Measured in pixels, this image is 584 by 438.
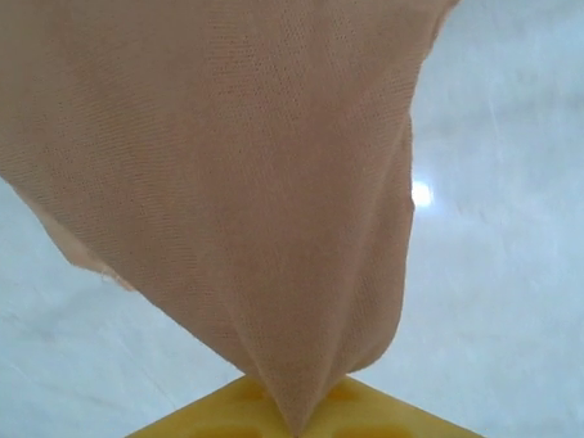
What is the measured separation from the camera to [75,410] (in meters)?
0.209

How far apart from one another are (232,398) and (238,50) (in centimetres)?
7.7

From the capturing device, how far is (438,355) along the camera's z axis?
226 mm

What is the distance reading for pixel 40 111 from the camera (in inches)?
4.66

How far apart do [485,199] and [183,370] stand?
5.25 inches

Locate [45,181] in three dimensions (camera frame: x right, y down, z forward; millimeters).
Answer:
(-59, -9, 120)

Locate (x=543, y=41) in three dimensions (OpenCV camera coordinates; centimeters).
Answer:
(7.3, -5.1, 14.3)

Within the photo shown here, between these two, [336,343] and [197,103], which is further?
[197,103]

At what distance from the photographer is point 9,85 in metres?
0.118

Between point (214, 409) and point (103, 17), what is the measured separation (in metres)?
0.091

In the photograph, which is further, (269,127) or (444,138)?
(444,138)

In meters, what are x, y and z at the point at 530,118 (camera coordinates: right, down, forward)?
(0.076, -0.032, 0.158)

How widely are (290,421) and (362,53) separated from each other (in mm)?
86

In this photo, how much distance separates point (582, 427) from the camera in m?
0.291

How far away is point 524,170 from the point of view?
6.71 inches

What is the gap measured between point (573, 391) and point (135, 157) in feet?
0.850

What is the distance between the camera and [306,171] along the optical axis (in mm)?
111

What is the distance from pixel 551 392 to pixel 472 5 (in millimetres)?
213

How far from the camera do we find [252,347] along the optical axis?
89mm

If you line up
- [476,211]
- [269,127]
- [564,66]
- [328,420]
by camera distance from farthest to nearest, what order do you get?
1. [476,211]
2. [564,66]
3. [269,127]
4. [328,420]

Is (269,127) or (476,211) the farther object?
(476,211)

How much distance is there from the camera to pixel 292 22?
0.117m

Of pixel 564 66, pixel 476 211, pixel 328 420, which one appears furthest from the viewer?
pixel 476 211
